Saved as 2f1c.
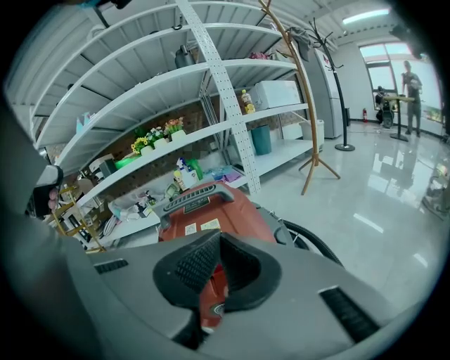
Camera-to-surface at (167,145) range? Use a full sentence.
The surface at (167,145) is at a depth of 586 millimetres.
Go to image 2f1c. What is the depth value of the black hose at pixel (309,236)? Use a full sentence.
The black hose at pixel (309,236) has a depth from the camera of 361 millimetres.
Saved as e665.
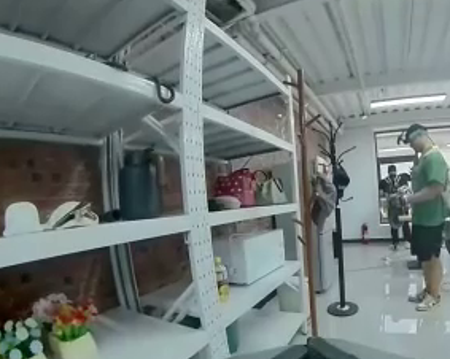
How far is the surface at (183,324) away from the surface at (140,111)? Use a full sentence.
distance from the surface at (183,324) to the surface at (140,111) is roughly 891 millimetres
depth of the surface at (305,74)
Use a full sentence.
From the viewpoint of this photo, the surface at (305,74) is 3303 millimetres away.
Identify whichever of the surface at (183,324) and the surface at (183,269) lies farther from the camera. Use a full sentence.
When the surface at (183,324) and the surface at (183,269) are compared by camera distance, the farther is the surface at (183,269).
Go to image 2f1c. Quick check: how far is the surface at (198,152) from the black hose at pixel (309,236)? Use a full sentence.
Measured point to point, the surface at (198,152) and the black hose at pixel (309,236) are 1310 millimetres apart.
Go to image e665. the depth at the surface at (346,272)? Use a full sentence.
The image puts the surface at (346,272) at a depth of 2795 millimetres.
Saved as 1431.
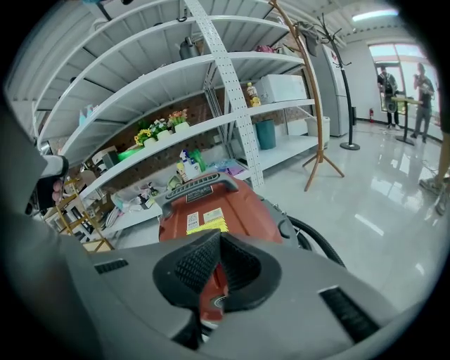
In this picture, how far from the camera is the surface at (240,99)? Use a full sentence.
The image puts the surface at (240,99) at a depth of 586 millimetres.
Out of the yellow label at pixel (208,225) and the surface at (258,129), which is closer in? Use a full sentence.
Of the yellow label at pixel (208,225) and the surface at (258,129), the shallower in depth is the yellow label at pixel (208,225).
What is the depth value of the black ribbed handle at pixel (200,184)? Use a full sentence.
Relative to the camera, the black ribbed handle at pixel (200,184) sits at a depth of 176 millimetres.
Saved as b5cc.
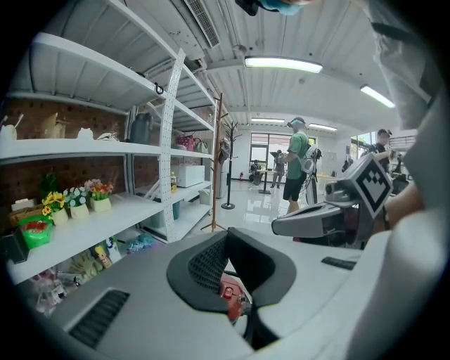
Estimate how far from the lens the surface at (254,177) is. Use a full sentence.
From the lens, the surface at (254,177) is about 4534 millimetres away.
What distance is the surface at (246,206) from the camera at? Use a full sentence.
Measured from the camera, the surface at (246,206) is 2306 millimetres away.
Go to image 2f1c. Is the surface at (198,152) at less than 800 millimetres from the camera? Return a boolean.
false
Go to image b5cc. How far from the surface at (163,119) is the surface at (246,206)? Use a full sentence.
The distance separating the surface at (246,206) and the surface at (163,119) is roughly 2162 millimetres.
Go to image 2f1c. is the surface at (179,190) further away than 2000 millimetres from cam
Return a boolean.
false
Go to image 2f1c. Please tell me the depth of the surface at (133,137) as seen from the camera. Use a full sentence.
The depth of the surface at (133,137) is 982 millimetres.
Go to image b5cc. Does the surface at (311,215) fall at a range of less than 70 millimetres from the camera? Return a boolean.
false
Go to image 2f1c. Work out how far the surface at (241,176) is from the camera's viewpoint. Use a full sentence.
From the look of it, the surface at (241,176) is 827 millimetres from the camera.
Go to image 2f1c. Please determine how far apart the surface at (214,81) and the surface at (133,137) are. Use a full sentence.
The real-world distance between the surface at (214,81) and the surface at (133,137) is approximately 1080 millimetres.
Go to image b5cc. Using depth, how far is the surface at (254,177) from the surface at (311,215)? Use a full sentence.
The surface at (254,177) and the surface at (311,215) sit about 4558 millimetres from each other.
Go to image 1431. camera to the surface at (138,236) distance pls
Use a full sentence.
The surface at (138,236) appears at a camera distance of 779 millimetres.
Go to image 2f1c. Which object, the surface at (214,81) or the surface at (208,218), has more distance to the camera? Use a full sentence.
Of the surface at (214,81) and the surface at (208,218), the more remote from the camera is the surface at (214,81).
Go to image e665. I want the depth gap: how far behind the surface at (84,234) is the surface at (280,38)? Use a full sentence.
With the surface at (84,234) set to zero depth, the surface at (280,38) sits at 2021 millimetres.
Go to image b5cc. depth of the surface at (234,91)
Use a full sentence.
The estimated depth of the surface at (234,91) from the camera is 2358 millimetres.
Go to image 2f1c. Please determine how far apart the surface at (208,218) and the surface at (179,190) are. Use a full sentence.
The distance of the surface at (208,218) from the surface at (179,190) is about 854 millimetres.
